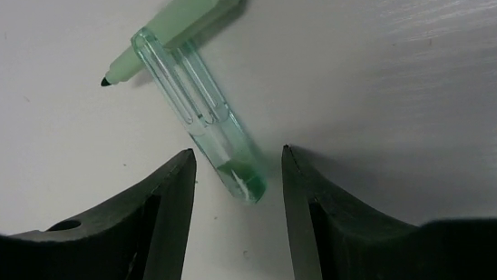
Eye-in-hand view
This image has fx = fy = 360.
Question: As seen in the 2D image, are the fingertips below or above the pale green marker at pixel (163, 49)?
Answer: below

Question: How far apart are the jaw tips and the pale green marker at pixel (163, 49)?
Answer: 53 millimeters

